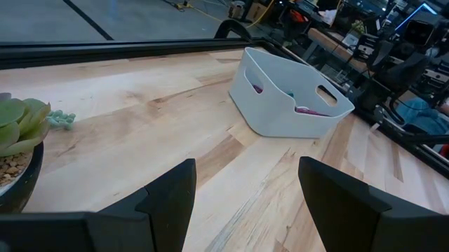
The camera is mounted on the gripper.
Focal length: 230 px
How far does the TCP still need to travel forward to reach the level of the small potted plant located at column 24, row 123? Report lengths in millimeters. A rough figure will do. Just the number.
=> 29
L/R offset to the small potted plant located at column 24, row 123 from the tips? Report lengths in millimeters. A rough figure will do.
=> left 130
